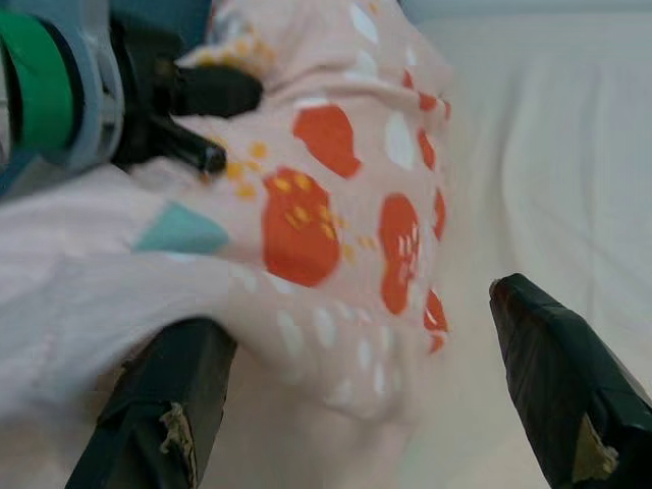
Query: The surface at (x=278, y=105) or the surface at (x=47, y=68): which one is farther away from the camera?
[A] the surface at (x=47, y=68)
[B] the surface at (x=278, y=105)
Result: [B] the surface at (x=278, y=105)
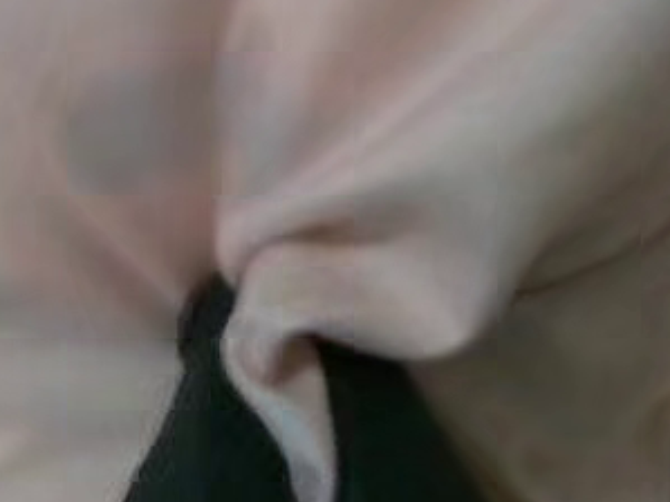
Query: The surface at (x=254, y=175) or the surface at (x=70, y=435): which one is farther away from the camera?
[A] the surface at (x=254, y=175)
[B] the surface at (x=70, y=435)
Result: [B] the surface at (x=70, y=435)
